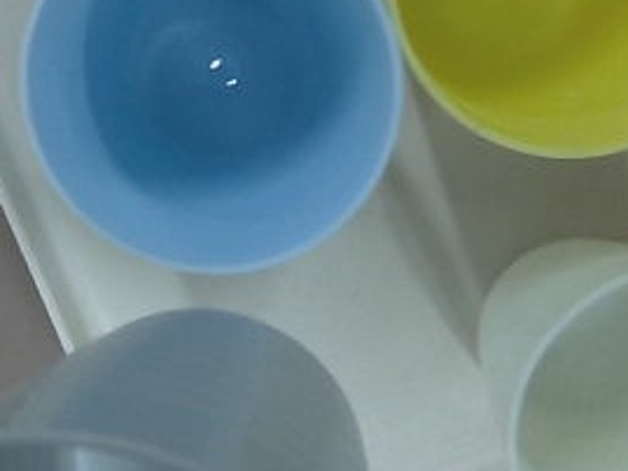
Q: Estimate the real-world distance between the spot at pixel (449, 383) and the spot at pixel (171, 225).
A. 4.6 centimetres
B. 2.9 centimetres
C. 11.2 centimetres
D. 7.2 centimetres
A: C. 11.2 centimetres
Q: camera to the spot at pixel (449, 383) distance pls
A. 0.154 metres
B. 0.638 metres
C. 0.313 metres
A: C. 0.313 metres
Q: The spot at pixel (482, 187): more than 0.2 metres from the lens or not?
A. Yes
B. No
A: A. Yes
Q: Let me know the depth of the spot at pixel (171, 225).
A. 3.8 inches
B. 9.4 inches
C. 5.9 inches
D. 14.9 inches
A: B. 9.4 inches
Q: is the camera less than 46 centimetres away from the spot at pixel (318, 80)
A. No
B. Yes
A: B. Yes
